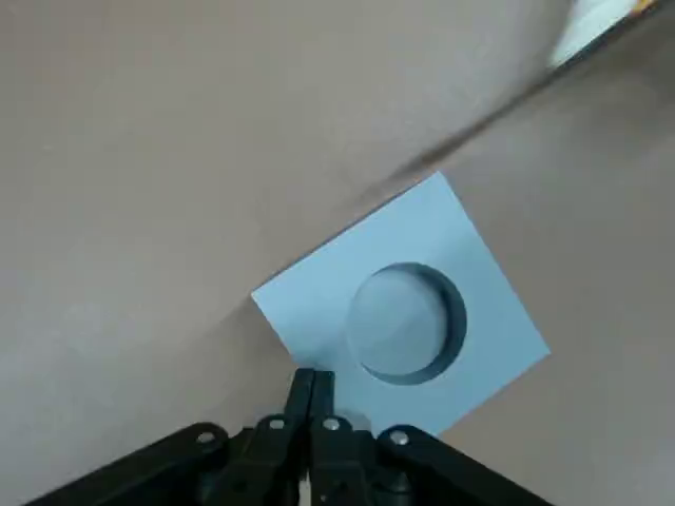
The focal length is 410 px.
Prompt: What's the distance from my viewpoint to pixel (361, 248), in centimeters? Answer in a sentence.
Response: The camera is 16.1 cm from pixel (361, 248).

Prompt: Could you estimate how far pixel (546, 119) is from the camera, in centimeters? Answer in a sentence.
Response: The camera is 25.1 cm from pixel (546, 119).

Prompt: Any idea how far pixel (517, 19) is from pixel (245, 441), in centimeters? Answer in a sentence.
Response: It comes to 27.4 cm.

